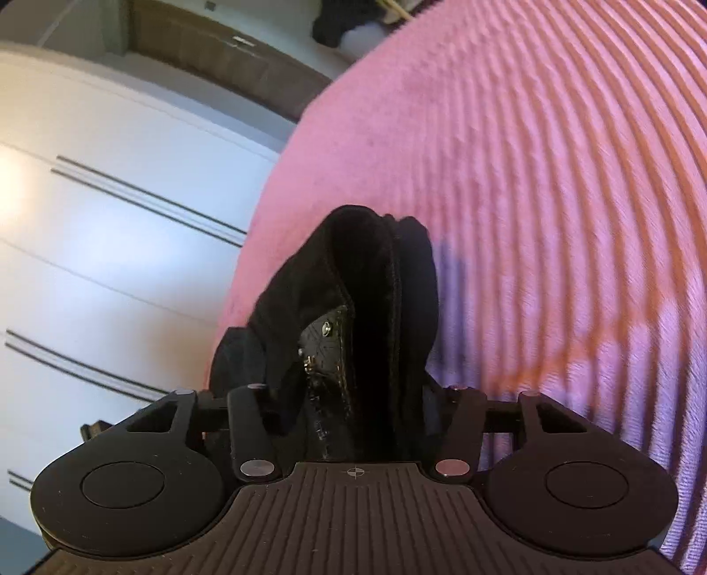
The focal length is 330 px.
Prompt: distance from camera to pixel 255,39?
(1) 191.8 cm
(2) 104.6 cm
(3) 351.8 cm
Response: (1)

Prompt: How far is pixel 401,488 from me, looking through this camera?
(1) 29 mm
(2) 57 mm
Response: (2)

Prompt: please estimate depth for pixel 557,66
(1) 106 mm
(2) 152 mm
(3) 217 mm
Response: (2)

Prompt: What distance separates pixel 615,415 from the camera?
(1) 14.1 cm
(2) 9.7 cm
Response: (2)

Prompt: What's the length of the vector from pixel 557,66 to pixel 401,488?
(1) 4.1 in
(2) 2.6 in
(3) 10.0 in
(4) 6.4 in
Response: (3)

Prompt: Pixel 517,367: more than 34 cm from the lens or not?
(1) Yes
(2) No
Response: (2)

